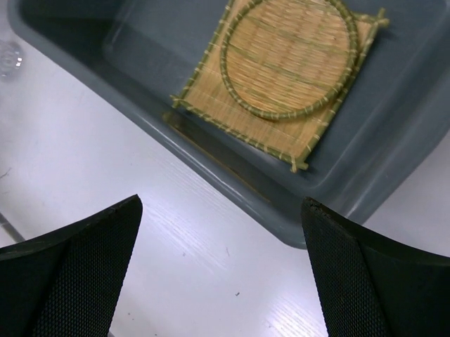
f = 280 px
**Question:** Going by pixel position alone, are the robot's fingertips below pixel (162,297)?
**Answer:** No.

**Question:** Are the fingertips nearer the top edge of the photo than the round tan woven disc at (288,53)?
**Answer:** No.

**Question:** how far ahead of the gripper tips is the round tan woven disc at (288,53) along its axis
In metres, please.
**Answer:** Approx. 0.284 m.

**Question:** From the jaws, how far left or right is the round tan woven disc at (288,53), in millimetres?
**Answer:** 83 mm right.

